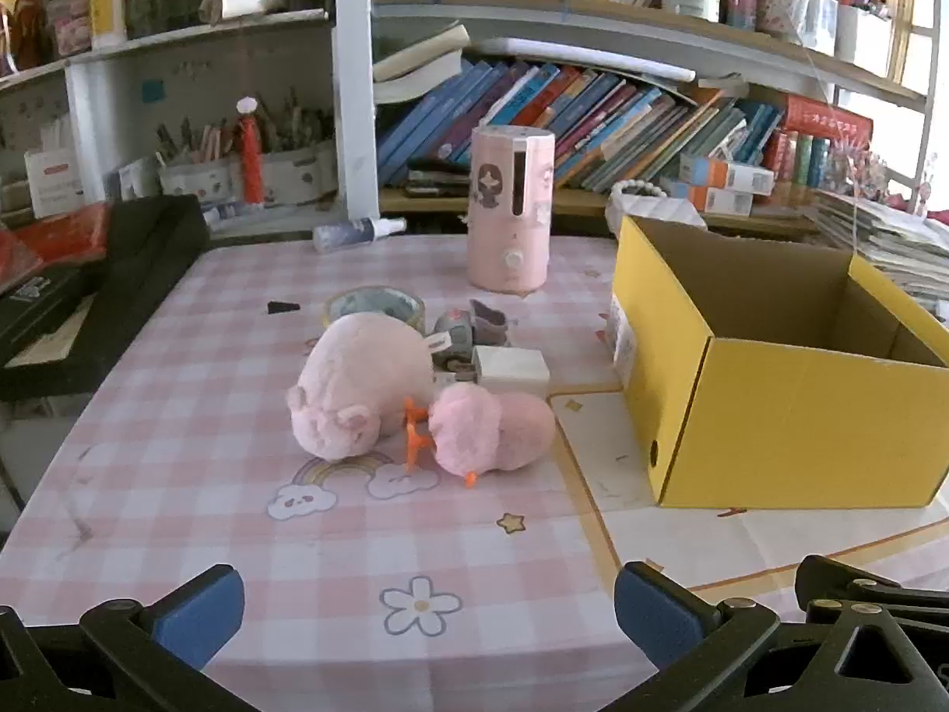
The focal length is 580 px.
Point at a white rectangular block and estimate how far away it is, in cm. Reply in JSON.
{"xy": [512, 366], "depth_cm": 41.4}
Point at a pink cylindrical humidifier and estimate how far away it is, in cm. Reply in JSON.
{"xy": [512, 208], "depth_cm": 52.3}
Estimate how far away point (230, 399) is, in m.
0.43
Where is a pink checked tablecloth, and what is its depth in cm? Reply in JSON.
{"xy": [181, 437], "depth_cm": 39.3}
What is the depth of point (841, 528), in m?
0.31
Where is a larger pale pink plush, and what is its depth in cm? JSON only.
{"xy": [356, 389], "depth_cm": 34.0}
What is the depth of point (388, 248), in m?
0.69
